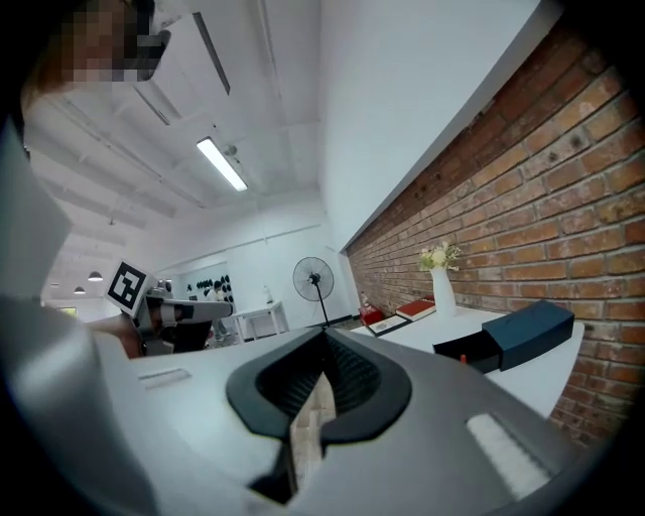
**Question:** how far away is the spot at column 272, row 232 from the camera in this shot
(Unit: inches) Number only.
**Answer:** 127.7

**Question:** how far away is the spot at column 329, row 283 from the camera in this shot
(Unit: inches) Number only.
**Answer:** 108.6

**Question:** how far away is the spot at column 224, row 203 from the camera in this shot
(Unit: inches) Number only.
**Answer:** 127.1

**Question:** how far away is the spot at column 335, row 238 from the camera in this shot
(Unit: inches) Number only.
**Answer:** 120.9

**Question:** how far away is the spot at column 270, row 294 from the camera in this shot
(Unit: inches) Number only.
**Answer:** 120.0

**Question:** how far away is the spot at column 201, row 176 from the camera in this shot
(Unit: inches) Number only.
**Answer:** 90.7

